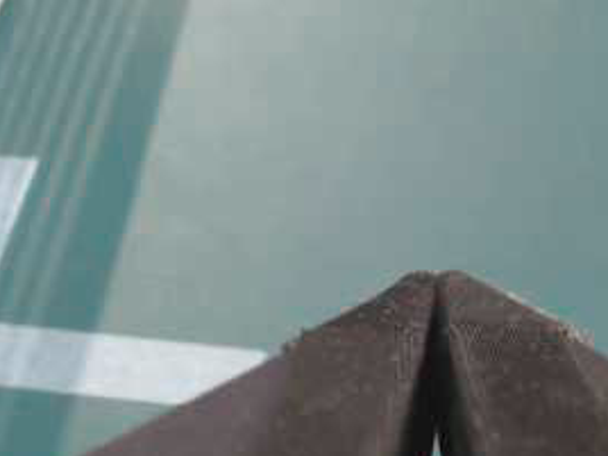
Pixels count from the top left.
Which of the two, the spot at (105, 357) or the spot at (586, 438), is further from the camera?
The spot at (105, 357).
Less than 20 cm from the camera: is that where the spot at (78, 275) is?
Nope.
Is the spot at (541, 373) farther from the camera than the spot at (518, 216), or is it the other way around?
The spot at (518, 216).
How far from the camera would you say the spot at (314, 123) is?
38.8 cm.
Would you say the spot at (275, 150) lies more than 20 cm from where the camera is?
Yep.
